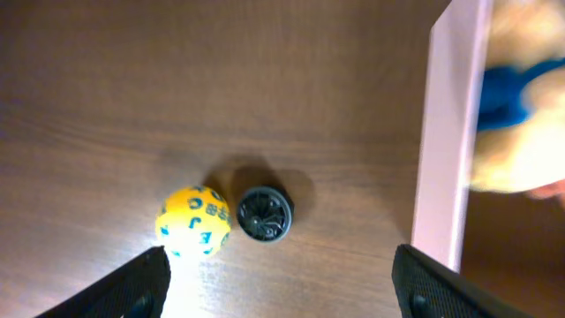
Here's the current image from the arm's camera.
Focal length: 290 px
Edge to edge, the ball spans 6.3 cm.
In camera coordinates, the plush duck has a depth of 16.1 cm.
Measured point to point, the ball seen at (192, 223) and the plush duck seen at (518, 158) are 22.7 cm apart.
